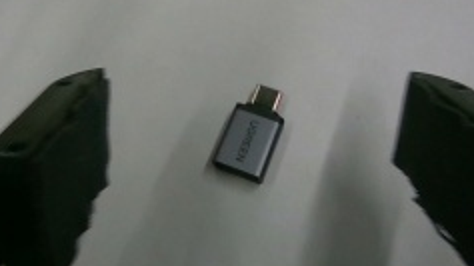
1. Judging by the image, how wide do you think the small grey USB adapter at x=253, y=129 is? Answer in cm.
1.4 cm.
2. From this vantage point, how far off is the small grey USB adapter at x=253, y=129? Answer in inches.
4.7 in.
